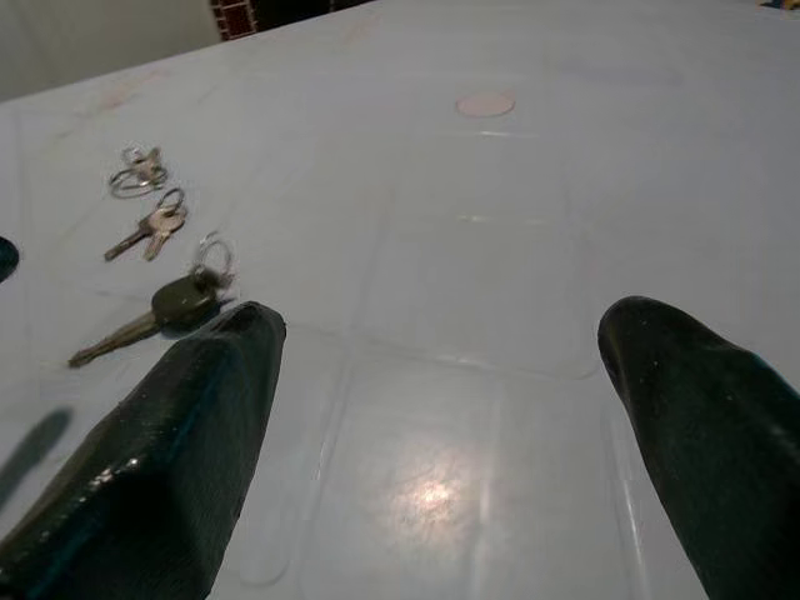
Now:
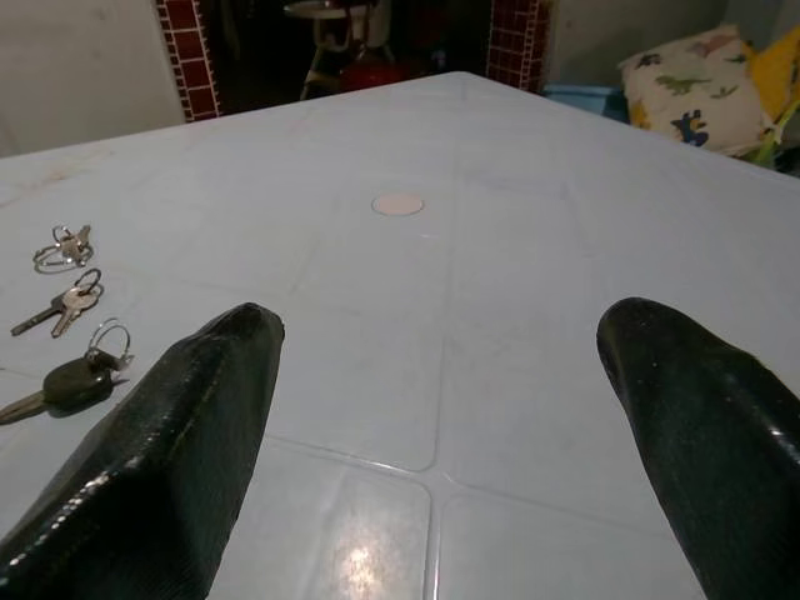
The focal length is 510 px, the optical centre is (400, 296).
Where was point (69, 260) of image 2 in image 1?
[144, 184]
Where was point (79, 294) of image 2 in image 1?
[165, 215]
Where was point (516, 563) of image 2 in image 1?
hidden
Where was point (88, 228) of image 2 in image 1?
[157, 150]
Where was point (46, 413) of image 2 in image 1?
[160, 334]
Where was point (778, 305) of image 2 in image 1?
out of view
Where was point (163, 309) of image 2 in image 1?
[255, 226]
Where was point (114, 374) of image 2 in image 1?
[219, 293]
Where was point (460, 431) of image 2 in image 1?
hidden
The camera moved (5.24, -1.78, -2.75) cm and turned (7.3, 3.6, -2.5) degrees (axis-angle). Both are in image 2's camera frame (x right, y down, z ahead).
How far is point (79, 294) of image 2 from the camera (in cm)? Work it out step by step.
Match in image 1: (165, 215)
Lens distortion: small
Without the rotation = (165, 215) rotated by (-7.3, -3.6, 2.5) degrees = (131, 268)
Parallax in x = 131 - 79 = 52 px
Pixels from centre = 131 - 400 = -269 px
Depth = (focal length * move right - pixels from centre * move ahead) / parallax = (510 * 5.24 - (-269) * (-2.75)) / 52 = (2672.4 - 739.75) / 52 = 1932.65 / 52 = 37.2 cm
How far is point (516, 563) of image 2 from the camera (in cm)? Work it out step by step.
Match in image 1: hidden, so can't triangulate
Depth by eye ~ 20.8 cm
